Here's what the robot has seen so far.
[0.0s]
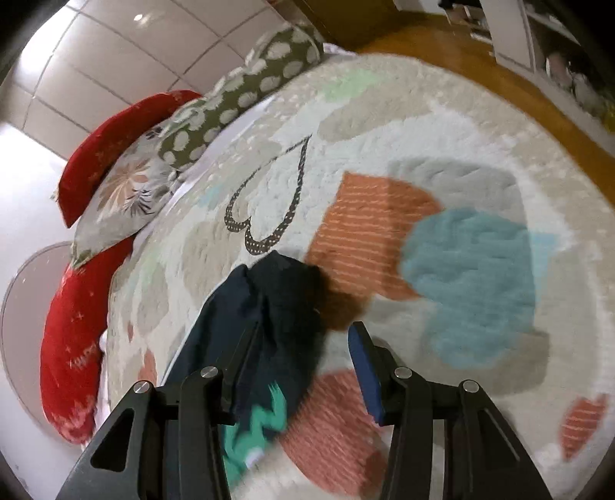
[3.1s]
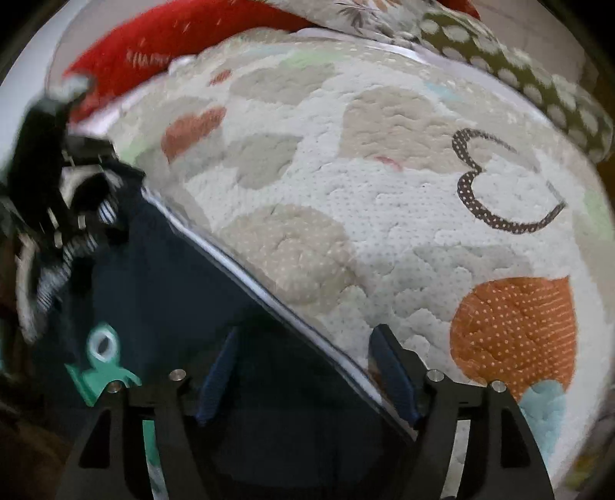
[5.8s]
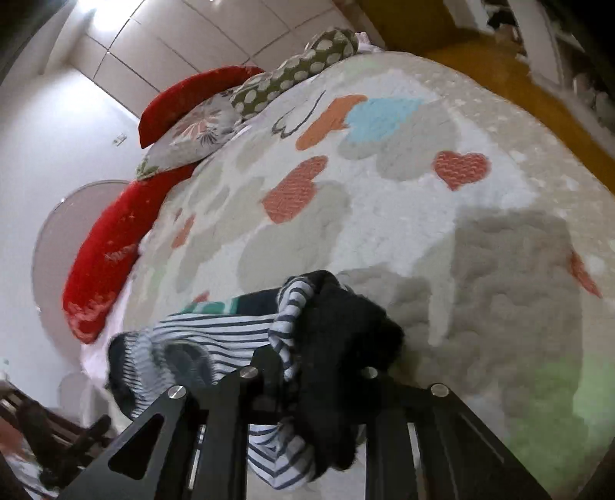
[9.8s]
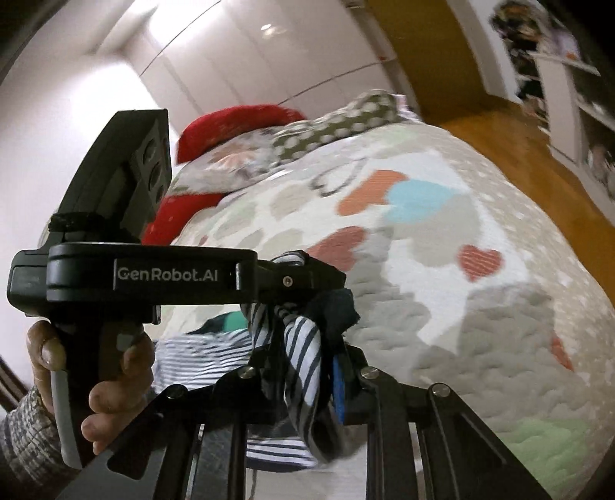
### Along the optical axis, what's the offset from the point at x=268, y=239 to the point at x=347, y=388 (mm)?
-315

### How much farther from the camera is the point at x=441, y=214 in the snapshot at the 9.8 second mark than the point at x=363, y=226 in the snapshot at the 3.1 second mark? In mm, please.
96

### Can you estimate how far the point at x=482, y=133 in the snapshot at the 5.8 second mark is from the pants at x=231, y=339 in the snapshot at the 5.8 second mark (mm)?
252

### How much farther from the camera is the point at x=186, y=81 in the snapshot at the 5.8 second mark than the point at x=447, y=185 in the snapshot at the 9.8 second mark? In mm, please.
362

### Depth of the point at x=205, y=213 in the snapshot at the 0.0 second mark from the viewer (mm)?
297

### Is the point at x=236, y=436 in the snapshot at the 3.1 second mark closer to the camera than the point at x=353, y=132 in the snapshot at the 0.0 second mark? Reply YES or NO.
YES

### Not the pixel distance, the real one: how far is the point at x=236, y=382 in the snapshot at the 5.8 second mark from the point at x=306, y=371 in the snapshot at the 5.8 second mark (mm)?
29

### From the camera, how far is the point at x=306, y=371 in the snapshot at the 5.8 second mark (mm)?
89

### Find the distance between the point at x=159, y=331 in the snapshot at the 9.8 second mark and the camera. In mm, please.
375

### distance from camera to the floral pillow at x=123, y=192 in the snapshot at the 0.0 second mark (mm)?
442

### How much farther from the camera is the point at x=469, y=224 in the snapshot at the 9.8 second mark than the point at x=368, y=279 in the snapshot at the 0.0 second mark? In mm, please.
59

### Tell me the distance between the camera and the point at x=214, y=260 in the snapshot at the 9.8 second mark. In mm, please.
81

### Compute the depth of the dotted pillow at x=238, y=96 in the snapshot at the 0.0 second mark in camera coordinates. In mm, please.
343

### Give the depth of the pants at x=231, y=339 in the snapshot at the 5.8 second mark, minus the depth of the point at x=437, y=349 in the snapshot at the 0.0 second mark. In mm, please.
52

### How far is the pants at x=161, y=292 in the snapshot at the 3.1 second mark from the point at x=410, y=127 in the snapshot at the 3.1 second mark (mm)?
223

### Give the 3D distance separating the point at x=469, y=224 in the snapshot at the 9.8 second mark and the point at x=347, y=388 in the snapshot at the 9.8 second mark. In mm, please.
215

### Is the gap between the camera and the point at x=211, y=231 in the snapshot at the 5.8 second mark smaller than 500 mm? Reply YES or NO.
YES

